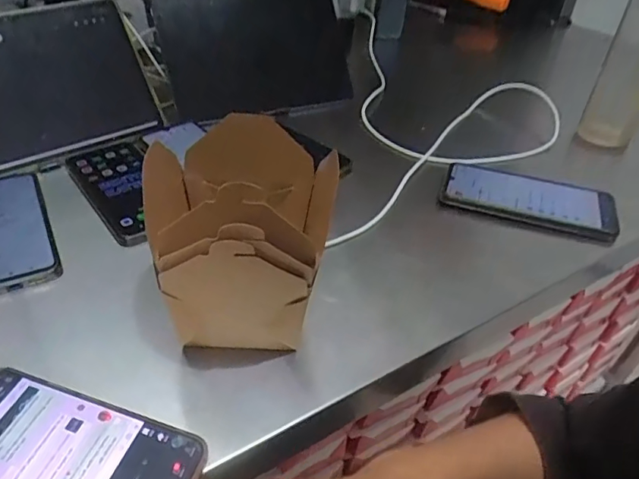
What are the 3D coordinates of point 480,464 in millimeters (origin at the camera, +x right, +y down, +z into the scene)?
(97, 136, 310)

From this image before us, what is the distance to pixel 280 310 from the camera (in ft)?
1.13

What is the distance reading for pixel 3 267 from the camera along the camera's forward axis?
1.395 ft

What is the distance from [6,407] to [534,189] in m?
0.51

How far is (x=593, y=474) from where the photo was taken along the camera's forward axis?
1.113 ft

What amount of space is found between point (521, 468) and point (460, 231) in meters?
0.24

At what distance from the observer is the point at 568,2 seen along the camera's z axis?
836mm

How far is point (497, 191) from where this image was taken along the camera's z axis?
552mm

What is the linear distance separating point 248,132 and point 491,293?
0.25m

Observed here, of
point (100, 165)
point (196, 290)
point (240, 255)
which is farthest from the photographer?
point (100, 165)

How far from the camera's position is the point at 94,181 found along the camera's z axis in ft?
1.77

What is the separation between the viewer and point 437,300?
44.6cm

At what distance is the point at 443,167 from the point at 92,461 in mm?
454

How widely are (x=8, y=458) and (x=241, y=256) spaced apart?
0.19 meters

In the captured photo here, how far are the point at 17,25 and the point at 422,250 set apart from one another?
20.01 inches

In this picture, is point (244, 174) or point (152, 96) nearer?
point (244, 174)

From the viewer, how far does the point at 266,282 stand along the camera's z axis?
12.38 inches

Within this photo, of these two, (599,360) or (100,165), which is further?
(599,360)

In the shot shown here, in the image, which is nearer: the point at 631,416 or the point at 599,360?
the point at 631,416

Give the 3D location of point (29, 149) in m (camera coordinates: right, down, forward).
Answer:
(-0.332, -0.103, 0.569)

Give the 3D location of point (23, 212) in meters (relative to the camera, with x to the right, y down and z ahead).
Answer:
(-0.292, -0.027, 0.487)

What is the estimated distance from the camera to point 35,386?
33.0 centimetres

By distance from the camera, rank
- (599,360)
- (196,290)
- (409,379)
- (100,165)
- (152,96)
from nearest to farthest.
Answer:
(196,290)
(409,379)
(100,165)
(152,96)
(599,360)
